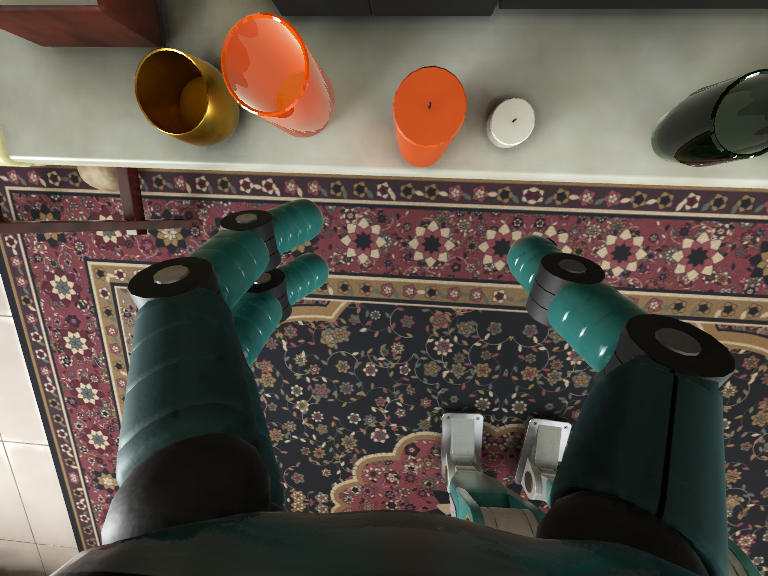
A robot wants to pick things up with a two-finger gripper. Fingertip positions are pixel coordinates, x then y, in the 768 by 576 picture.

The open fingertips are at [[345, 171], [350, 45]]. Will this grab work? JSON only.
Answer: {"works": false, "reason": "misses"}

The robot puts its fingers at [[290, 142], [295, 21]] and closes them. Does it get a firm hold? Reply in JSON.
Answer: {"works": true}

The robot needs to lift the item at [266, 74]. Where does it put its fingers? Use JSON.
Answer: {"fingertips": [[252, 128], [315, 34]]}

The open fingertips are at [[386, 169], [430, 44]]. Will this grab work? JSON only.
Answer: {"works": true}

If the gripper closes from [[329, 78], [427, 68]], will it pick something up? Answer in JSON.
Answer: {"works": false, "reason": "finger_hits_object"}

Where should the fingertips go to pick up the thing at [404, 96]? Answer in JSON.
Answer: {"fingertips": [[378, 108], [476, 127]]}

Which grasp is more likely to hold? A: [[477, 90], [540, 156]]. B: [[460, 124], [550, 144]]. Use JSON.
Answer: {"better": "A", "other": "blocked"}

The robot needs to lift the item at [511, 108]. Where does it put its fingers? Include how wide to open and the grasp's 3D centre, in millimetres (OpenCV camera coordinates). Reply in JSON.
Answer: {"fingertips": [[489, 96], [526, 153]], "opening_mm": 59, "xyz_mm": [111, -145, 285]}

